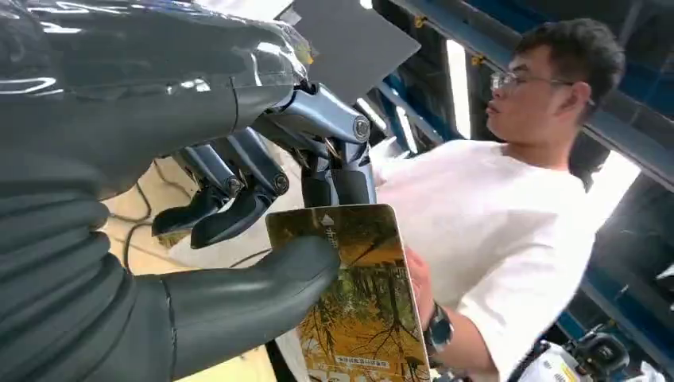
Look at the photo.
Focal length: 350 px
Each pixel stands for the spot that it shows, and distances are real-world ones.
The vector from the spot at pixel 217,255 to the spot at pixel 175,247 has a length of 69 millimetres.
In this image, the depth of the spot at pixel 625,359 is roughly 1398 millimetres.
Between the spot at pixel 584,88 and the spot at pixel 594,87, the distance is 19 millimetres.
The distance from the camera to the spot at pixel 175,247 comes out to 534 millimetres.
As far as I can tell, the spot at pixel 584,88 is 606 millimetres from the camera.
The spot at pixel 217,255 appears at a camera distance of 575 millimetres.
